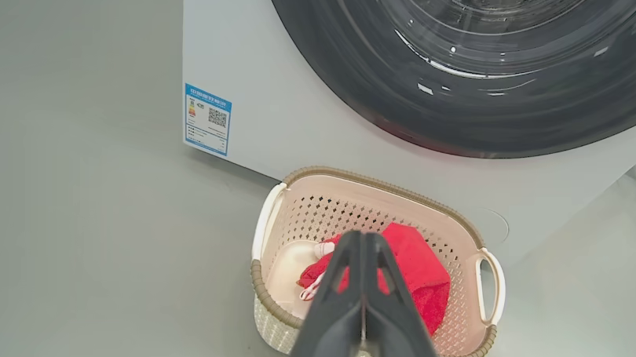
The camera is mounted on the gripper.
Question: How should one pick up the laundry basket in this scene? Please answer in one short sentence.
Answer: It should be lifted by the white handles on its sides.

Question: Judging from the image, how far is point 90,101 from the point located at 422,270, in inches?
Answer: It comes to 22.5in.

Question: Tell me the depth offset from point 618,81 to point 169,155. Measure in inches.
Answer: About 11.5in further away.

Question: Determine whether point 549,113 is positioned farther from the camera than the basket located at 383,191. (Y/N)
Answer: N

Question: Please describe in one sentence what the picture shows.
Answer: A dark gripper reaches over a woven-style basket containing red fabric, which stands on a grey floor in front of a white appliance with a round, dark door.

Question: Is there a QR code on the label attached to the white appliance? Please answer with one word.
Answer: Yes

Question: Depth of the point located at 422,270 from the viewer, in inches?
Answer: Approximately 17.3in.

